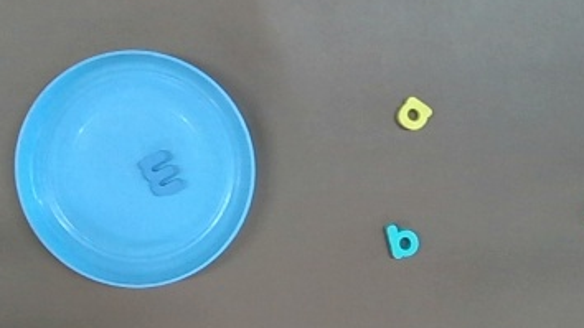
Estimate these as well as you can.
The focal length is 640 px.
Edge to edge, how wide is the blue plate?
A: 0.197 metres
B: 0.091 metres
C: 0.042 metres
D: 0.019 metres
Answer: A
